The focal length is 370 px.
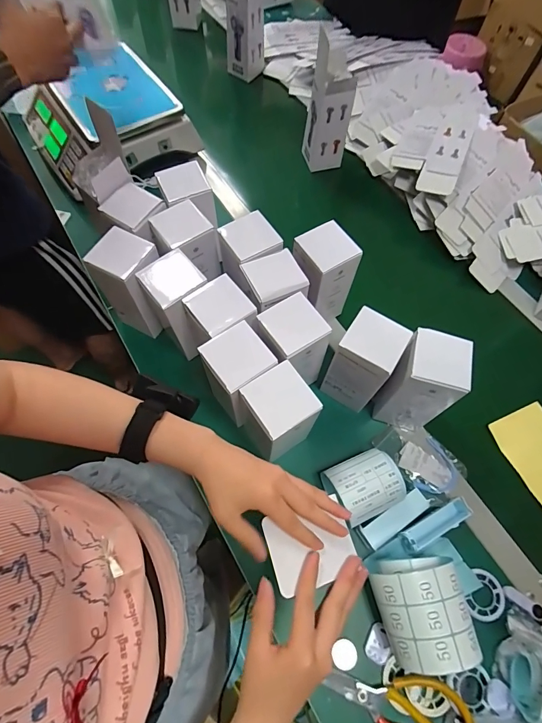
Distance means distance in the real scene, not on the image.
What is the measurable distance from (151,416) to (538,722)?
51.6cm

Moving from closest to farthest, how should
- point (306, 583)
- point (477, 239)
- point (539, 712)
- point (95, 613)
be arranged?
point (95, 613), point (306, 583), point (539, 712), point (477, 239)

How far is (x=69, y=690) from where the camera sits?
18.8 centimetres

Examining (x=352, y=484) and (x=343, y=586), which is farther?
(x=352, y=484)

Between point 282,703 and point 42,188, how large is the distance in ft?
3.107

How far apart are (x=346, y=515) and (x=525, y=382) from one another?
1.835ft

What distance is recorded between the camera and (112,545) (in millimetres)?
300

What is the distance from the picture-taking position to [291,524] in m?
0.342

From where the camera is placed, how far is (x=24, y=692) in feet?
0.559

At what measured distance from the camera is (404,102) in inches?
34.04

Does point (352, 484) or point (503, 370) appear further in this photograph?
point (503, 370)

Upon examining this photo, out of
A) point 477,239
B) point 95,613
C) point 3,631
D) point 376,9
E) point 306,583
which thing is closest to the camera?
point 3,631

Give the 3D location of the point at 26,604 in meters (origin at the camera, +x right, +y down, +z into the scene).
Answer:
(-0.122, 0.121, 0.186)

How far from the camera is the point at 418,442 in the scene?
57.3 cm

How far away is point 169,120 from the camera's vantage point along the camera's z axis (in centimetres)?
70.9

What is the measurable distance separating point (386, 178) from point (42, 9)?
0.649 metres

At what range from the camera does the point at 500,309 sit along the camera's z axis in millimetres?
720

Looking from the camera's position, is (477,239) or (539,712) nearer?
(539,712)

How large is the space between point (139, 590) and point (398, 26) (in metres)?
1.609

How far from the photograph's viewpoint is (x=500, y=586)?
19.46 inches

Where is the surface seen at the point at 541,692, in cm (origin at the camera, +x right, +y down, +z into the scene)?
(29.6, 36.3, 41.3)

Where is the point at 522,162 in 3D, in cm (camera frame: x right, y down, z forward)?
(53.4, -42.1, 79.0)

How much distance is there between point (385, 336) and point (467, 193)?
462mm
